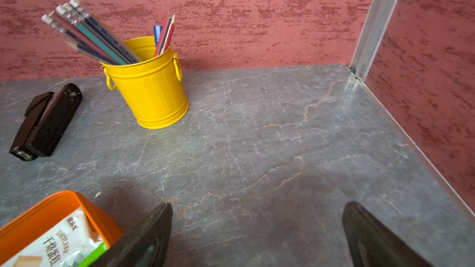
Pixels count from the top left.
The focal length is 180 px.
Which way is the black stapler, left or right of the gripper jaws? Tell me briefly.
Left, I think.
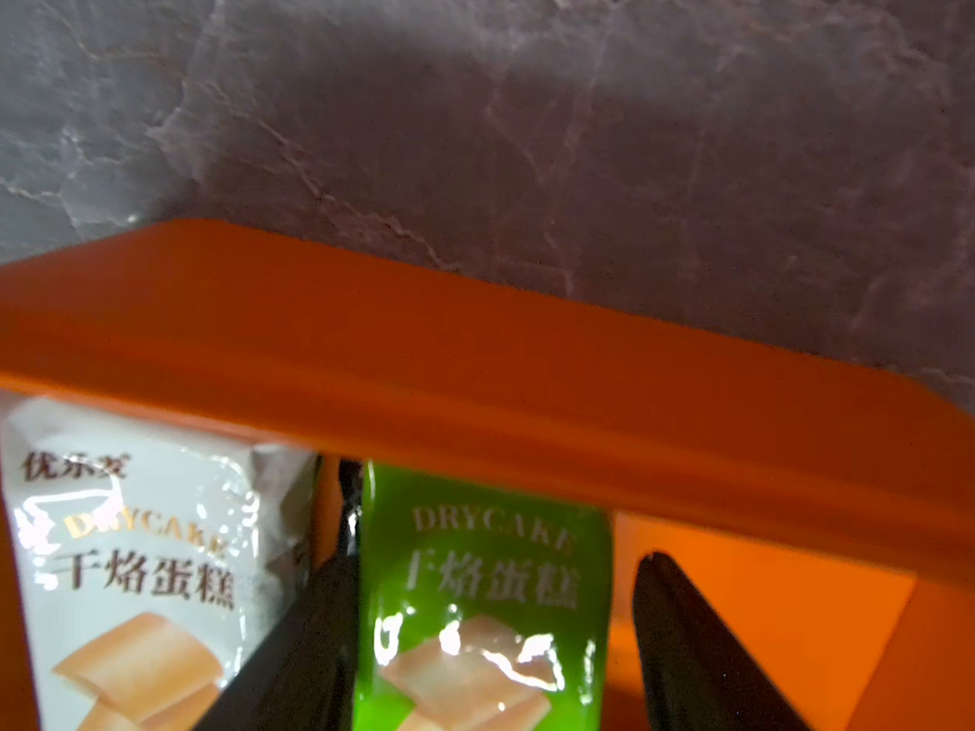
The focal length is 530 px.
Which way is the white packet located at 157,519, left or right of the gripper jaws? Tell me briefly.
Left, I think.
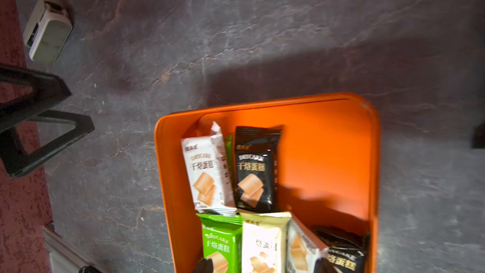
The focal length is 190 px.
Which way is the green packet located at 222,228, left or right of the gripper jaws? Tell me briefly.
Left, I think.
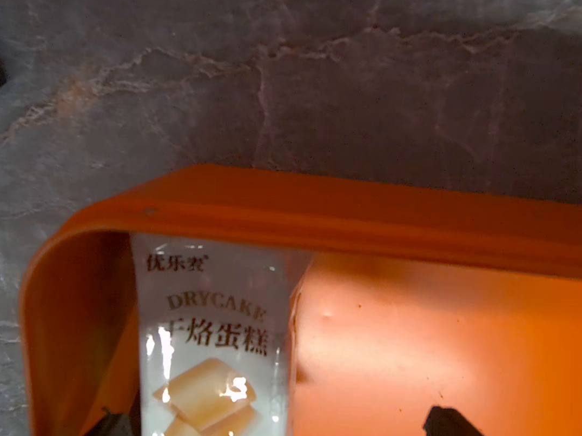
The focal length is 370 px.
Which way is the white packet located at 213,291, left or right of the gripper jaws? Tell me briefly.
Left, I think.
